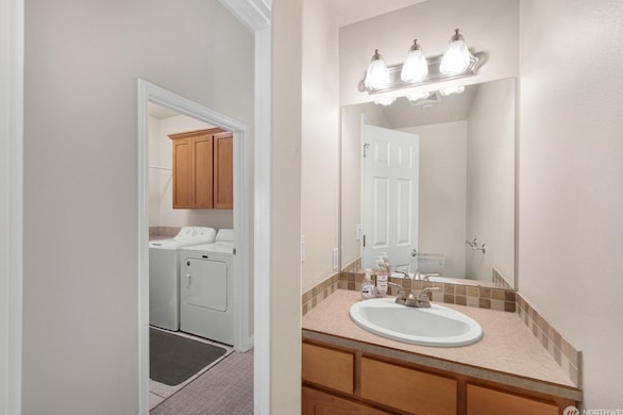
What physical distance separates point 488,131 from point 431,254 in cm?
72

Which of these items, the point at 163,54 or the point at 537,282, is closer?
the point at 537,282

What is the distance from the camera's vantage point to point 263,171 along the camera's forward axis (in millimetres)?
810

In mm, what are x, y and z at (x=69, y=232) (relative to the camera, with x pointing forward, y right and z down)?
(1153, -1024, 105)

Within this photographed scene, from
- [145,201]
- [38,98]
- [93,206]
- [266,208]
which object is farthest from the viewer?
[145,201]

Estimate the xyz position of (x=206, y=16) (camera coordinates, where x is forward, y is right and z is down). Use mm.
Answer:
(1919, -730, -1323)

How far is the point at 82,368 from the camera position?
3.94ft

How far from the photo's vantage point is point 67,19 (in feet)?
3.67

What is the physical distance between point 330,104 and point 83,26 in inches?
46.7

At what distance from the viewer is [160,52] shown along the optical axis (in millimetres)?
1586

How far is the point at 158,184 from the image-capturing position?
3709 millimetres

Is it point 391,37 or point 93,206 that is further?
point 391,37

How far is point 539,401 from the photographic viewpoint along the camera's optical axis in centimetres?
89

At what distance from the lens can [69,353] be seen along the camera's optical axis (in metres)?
1.16

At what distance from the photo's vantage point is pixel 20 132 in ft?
1.07

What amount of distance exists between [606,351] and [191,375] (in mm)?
2175

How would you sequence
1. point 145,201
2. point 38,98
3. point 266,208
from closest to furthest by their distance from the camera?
1. point 266,208
2. point 38,98
3. point 145,201

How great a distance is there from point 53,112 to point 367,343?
1.54 metres

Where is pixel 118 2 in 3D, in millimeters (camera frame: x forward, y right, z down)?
(1348, -953, -1008)

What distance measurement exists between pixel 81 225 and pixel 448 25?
2040 millimetres

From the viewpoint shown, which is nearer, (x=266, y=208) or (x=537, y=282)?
(x=266, y=208)

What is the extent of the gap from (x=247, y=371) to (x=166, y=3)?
246 cm

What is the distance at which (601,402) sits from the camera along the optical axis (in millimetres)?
762
